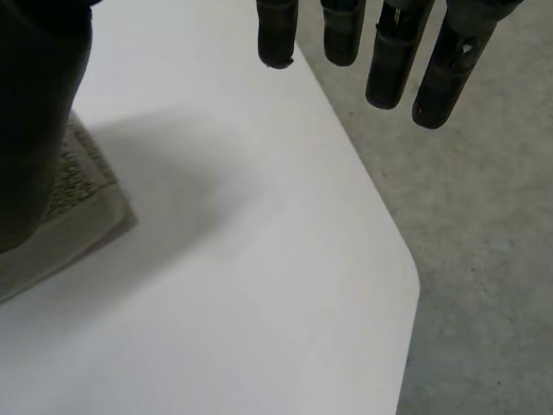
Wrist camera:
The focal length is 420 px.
(1) Locate the grey floor and estimate the distance from the camera (centimetres).
Solution: <520, 279>, 56cm
(2) From the camera, how far is point <459, 399>? Roughly is fine.
Solution: 67cm.
(3) How far from the camera would you say point <125, 116> is? Roughly is fine.
Solution: 25cm.
